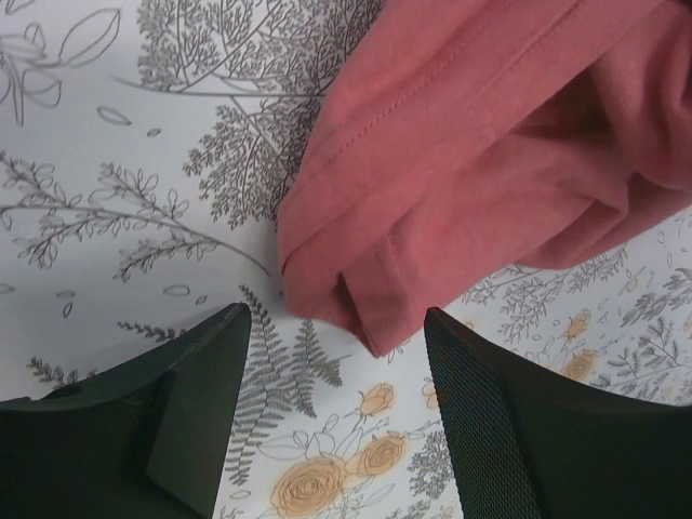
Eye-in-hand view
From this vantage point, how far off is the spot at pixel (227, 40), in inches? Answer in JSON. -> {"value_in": 5.0}
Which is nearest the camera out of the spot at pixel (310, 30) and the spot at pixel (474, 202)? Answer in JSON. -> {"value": "spot at pixel (310, 30)"}
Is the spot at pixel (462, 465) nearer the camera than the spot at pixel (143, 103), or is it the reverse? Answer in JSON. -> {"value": "spot at pixel (462, 465)"}
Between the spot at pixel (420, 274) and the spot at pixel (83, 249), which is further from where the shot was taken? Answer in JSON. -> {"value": "spot at pixel (420, 274)"}
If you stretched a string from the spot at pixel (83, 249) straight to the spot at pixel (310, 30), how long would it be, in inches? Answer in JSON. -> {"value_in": 3.9}
